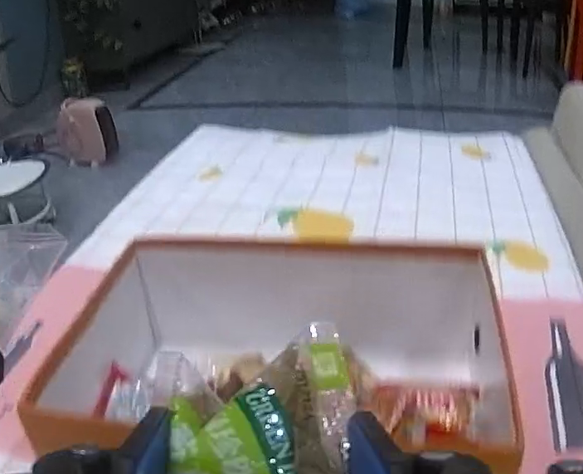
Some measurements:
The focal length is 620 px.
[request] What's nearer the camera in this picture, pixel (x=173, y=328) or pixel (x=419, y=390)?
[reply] Pixel (x=419, y=390).
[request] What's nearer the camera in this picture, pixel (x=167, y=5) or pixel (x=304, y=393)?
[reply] Pixel (x=304, y=393).
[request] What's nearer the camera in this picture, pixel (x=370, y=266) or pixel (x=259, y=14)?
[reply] Pixel (x=370, y=266).
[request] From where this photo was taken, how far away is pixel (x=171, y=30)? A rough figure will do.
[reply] Approx. 364 centimeters.
